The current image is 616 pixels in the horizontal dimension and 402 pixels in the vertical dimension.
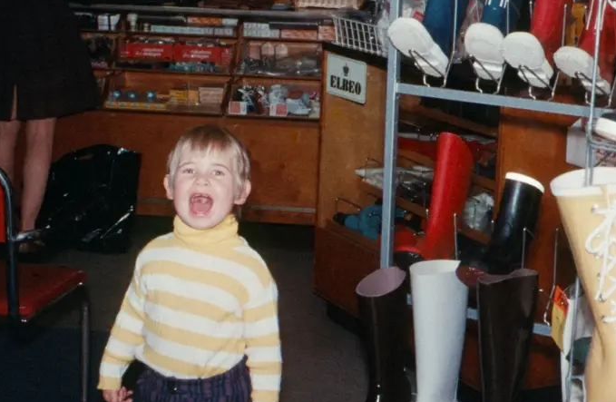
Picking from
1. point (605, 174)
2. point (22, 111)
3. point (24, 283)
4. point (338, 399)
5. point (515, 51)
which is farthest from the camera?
point (22, 111)

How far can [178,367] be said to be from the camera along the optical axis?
1905mm

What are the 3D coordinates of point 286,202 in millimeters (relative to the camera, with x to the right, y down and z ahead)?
(-98, 8, 4623)

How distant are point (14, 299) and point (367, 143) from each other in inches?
57.9

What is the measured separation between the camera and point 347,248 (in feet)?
11.6

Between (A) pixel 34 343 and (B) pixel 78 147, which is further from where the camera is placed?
(B) pixel 78 147

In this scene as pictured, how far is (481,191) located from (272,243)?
1.71m

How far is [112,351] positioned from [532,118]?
1.39m

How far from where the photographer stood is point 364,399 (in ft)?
10.2

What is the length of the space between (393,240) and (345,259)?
3.59 feet

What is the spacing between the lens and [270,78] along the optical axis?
4.63m

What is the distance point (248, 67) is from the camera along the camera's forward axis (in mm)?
4689

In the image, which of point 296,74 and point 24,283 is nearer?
point 24,283

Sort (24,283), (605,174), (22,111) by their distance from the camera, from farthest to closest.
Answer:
(22,111) → (24,283) → (605,174)

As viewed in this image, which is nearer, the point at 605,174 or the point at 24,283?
the point at 605,174

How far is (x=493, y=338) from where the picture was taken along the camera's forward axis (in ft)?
6.85

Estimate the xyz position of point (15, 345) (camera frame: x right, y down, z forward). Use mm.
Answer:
(-969, 478, 3421)

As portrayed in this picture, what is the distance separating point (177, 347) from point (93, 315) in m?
1.83

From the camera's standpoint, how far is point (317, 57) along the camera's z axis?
185 inches

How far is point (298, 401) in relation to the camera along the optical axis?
3.07m

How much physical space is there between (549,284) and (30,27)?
85.8 inches

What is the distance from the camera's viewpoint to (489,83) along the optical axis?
2464 millimetres

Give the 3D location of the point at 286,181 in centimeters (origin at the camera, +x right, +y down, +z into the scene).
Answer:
(-10, -9, 460)
